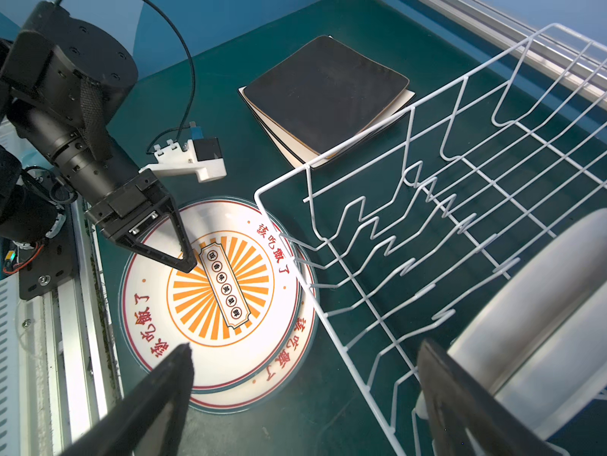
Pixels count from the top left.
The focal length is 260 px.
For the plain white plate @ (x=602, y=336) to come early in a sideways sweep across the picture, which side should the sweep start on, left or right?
right
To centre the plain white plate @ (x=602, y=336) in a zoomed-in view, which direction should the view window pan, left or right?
right
